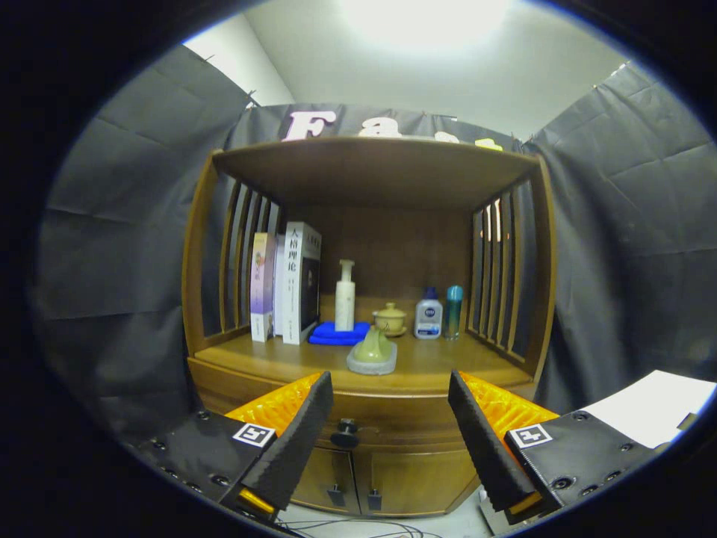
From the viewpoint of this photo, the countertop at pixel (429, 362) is 14.1 inches away.
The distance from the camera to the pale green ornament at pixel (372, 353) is 12.8 inches.
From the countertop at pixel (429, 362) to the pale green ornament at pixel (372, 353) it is 4.2 inches.
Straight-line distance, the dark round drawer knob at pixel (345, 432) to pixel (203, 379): 9.5 inches.
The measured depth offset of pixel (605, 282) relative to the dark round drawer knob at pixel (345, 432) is 12.9 inches.
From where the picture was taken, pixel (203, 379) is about 11.4 inches away.
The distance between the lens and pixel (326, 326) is 20.4 inches.
